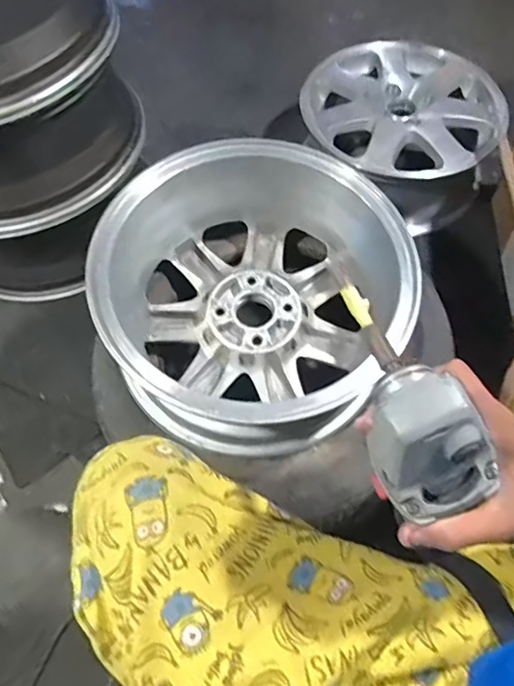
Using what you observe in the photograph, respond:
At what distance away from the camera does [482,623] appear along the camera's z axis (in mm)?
429

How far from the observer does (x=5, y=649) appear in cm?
77.6

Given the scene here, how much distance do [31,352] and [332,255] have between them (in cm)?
60.2

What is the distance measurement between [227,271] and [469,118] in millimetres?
562

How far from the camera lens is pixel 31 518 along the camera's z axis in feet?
2.815

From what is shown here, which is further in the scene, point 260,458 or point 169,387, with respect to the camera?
point 260,458

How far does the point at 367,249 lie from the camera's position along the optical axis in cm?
77.0

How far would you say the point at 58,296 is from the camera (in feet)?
3.377

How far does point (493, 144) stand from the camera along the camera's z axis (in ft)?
2.906

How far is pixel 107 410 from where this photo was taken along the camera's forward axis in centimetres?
75.5

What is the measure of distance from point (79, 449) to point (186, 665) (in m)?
0.561

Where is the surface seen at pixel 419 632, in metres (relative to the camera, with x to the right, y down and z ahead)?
(0.130, 0.228, 0.432)

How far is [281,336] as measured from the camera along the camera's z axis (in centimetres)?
77.5

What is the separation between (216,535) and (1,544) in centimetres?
57.3

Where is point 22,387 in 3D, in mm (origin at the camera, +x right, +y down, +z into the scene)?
(-414, 74, 951)

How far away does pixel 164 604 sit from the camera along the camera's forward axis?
1.327 feet

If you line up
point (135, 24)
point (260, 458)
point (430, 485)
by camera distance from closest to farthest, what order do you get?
point (430, 485)
point (260, 458)
point (135, 24)

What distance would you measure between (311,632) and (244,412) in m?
0.223

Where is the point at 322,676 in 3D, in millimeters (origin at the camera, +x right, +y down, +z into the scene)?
(48, 238, 397)

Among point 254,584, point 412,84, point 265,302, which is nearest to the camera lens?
point 254,584

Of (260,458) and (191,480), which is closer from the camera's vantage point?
(191,480)

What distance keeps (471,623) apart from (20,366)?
2.725ft

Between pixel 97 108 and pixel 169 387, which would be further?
pixel 97 108
